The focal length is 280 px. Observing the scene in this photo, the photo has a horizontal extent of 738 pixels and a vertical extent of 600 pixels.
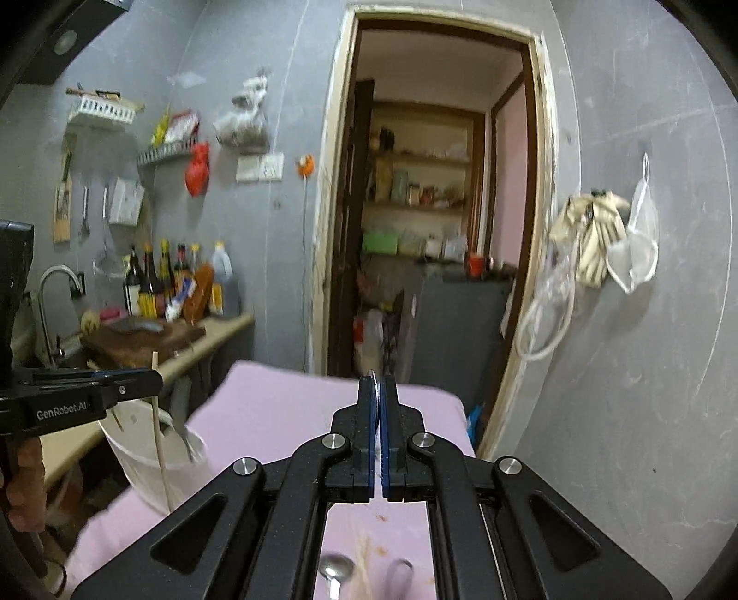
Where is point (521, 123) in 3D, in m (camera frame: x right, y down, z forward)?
(0.829, -1.034, 1.146)

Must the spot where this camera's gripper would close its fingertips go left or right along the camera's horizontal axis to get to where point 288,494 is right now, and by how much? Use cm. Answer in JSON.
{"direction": "left", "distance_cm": 2.1}

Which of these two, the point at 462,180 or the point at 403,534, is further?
the point at 462,180

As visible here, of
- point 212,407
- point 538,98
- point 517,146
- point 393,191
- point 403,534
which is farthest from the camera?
point 393,191

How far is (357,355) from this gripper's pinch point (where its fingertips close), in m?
1.78

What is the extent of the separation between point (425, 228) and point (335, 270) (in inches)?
52.40

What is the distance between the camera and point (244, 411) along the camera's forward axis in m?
0.45

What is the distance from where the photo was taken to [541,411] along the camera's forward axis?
85.6 cm

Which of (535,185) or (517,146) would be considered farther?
(517,146)

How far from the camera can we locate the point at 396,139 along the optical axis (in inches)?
75.04

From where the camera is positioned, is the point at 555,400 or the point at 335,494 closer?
the point at 335,494

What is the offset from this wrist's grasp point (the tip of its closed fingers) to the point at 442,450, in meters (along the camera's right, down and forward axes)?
(0.019, 0.003, -0.058)

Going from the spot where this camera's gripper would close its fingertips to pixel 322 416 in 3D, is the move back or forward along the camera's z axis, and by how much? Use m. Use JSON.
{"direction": "forward", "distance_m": 0.350}

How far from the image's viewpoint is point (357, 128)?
1.42 m

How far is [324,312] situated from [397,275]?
4.137 feet

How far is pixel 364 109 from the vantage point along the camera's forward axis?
53.98 inches

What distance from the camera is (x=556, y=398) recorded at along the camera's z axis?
77.1 centimetres

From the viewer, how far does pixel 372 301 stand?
6.936ft

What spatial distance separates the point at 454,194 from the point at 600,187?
1485mm

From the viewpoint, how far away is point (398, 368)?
5.512ft

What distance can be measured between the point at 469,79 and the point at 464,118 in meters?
0.34

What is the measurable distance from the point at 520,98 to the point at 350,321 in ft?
5.70

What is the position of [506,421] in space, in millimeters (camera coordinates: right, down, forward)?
(525, 426, 955)

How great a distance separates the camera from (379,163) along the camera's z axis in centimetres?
191.8

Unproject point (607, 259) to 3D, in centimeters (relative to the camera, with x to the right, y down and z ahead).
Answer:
(53.6, -11.9, 46.8)

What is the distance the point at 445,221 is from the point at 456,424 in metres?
1.90

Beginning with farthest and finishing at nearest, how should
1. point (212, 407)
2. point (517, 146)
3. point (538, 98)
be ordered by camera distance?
point (517, 146)
point (538, 98)
point (212, 407)
